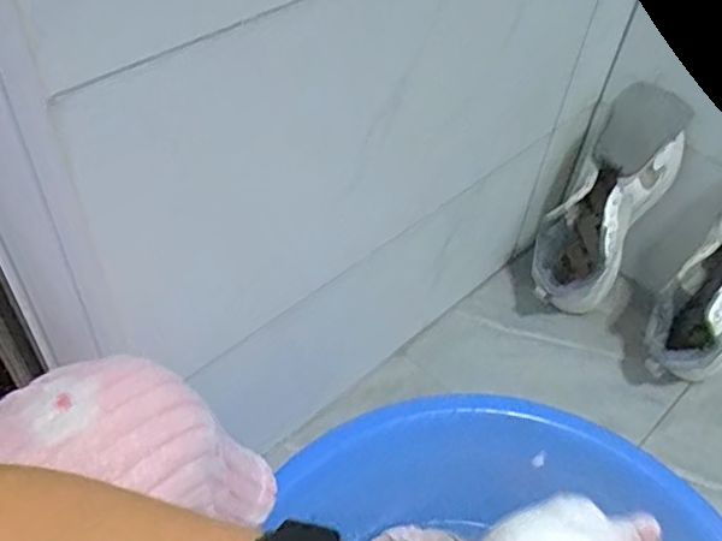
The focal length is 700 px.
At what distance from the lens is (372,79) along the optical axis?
0.534 metres

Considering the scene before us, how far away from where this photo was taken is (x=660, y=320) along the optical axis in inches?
34.19

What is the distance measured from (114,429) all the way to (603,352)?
2.549 ft

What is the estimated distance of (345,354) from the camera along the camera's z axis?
0.808 meters

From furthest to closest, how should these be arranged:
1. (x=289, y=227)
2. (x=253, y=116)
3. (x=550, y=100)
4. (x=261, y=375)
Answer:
(x=550, y=100) → (x=261, y=375) → (x=289, y=227) → (x=253, y=116)

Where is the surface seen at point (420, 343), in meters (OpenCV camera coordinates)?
(0.080, 0.098, 0.940)

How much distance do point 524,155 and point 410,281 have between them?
209 mm

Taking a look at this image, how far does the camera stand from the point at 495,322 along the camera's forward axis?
956mm

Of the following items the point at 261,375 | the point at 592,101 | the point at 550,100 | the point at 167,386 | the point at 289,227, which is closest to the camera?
the point at 167,386

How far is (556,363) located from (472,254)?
184 mm

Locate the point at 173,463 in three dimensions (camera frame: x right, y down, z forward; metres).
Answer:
(-0.086, 0.089, 0.324)

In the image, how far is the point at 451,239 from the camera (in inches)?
33.65

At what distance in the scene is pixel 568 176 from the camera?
1.007 metres

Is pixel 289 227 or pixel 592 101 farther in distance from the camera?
pixel 592 101

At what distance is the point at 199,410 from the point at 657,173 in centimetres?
69.3

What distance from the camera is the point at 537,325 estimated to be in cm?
97.1

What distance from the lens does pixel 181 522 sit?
0.861ft

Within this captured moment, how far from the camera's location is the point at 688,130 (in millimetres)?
871

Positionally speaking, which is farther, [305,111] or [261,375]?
[261,375]

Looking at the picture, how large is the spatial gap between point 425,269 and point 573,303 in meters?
0.236

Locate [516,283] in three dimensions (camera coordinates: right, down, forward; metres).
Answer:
(0.230, 0.019, 1.037)

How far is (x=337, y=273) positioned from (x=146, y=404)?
36.5 centimetres
